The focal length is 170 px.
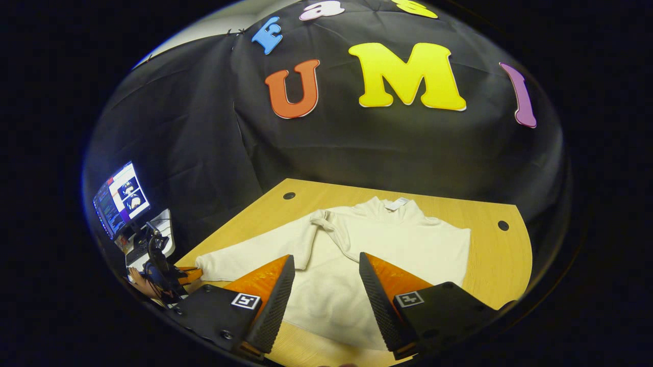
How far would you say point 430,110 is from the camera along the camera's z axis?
380mm

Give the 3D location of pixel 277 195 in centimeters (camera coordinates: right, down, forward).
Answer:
(-22.9, 4.4, 73.4)

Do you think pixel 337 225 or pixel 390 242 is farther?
pixel 337 225

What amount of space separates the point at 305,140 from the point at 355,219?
43.8cm

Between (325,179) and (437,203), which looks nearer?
(437,203)

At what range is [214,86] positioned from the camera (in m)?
0.55

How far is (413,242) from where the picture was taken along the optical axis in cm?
35.5

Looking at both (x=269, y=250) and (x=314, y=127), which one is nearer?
(x=269, y=250)

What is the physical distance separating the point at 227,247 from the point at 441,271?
0.61 meters

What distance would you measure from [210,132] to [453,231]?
3.806ft

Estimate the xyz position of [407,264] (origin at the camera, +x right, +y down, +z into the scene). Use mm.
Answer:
(181, 195, 296)

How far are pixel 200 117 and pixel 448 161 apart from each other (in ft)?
3.86

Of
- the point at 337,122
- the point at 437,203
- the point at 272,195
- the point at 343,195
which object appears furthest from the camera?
the point at 272,195

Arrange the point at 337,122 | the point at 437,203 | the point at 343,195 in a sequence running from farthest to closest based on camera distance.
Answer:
the point at 343,195 → the point at 337,122 → the point at 437,203

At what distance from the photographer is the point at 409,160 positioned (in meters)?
0.51

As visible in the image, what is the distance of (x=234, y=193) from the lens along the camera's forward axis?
895mm

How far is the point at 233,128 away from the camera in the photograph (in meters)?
0.76

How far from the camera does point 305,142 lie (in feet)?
2.27

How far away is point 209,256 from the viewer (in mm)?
402

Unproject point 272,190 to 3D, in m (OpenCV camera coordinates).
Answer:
(-0.274, 0.018, 0.789)

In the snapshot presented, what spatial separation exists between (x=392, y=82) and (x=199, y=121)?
951mm

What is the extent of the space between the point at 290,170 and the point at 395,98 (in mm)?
626

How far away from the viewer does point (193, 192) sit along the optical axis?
83.1 cm
